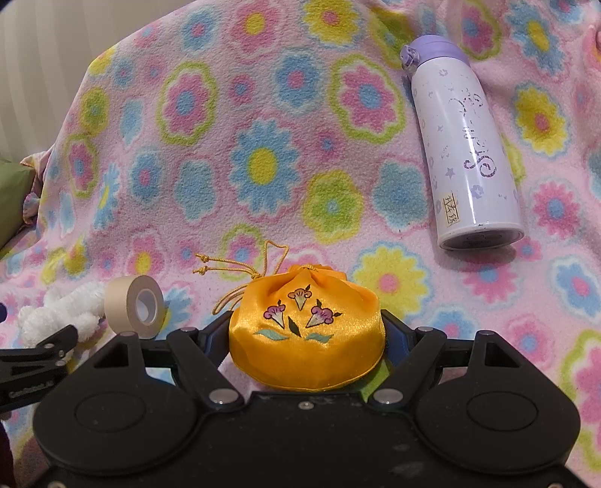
depth of the surface at (459, 48)

176 mm

How much farther off is the surface at (516, 158) than the surface at (475, 305)?

36 mm

Determine whether the surface at (67, 223) is positioned at a distance of less than 100 mm from the camera. Reply YES or NO.

NO

Between the surface at (375, 67) and the surface at (399, 333), what's closest to the camera?

the surface at (399, 333)

What distance is the surface at (365, 323) from the camera at?

107 mm

